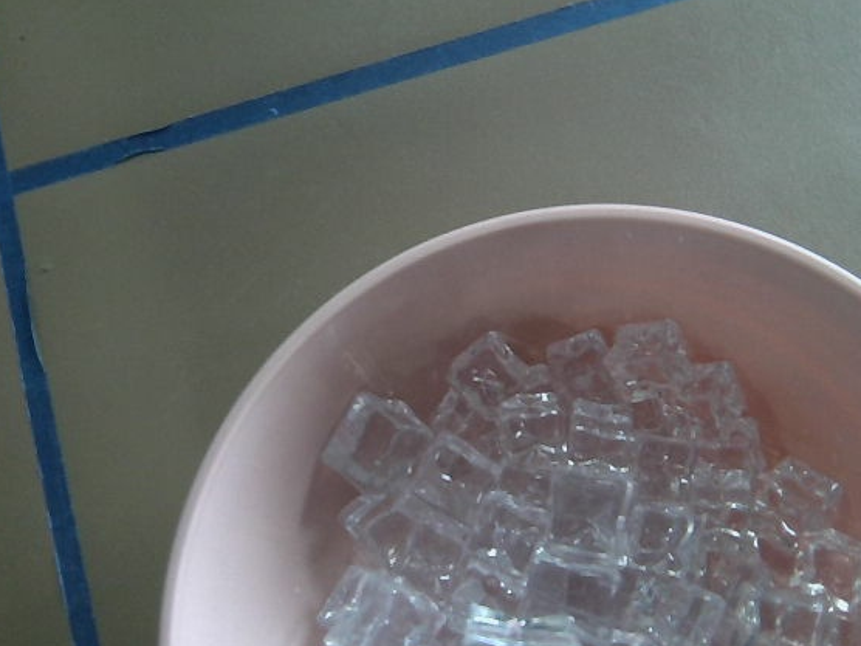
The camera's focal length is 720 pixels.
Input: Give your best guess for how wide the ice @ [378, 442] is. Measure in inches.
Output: Somewhere near 1.0 inches.
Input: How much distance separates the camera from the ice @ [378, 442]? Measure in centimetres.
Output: Around 22.0 centimetres.
